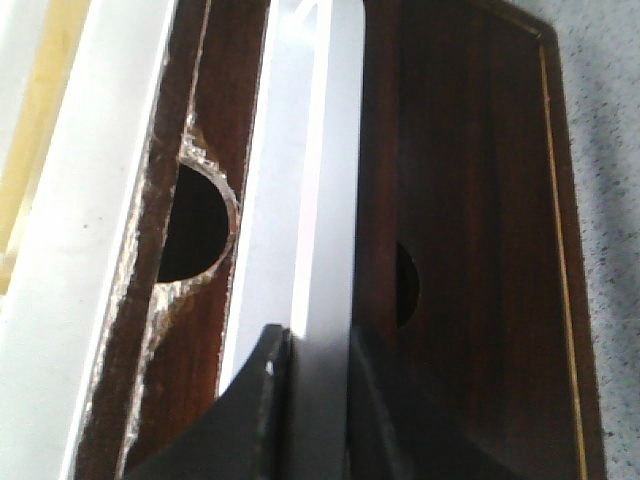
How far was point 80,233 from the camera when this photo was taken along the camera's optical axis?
0.161m

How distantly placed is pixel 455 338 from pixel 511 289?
0.040 m

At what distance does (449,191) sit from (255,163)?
9.7 cm

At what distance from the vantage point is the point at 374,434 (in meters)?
0.075

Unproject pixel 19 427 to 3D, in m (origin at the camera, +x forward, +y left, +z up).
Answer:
(0.141, 0.085, -0.059)

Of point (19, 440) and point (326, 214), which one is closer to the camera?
point (326, 214)

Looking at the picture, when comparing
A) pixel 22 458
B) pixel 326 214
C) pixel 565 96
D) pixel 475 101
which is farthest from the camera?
pixel 565 96

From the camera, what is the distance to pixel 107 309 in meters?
0.156

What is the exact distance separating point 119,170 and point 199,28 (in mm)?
64

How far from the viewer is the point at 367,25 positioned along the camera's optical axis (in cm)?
21.3

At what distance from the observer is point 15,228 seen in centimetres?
16.1

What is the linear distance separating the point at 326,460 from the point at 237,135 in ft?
0.395

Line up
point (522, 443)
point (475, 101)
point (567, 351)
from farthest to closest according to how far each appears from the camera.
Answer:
point (475, 101) → point (567, 351) → point (522, 443)

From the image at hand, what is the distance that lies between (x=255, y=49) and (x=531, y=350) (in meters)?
0.170

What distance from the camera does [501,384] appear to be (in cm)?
20.3

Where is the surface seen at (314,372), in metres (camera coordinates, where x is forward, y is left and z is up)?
(0.098, 0.001, -0.030)

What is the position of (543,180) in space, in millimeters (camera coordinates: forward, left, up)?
(249, -112, 20)

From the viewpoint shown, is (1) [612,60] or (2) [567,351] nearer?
(2) [567,351]

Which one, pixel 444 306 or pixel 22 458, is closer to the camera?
pixel 22 458

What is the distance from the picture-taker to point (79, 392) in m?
0.148

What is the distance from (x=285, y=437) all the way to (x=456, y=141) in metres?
0.172

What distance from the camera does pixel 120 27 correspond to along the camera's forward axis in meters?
0.187

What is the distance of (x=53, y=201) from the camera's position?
0.529 feet
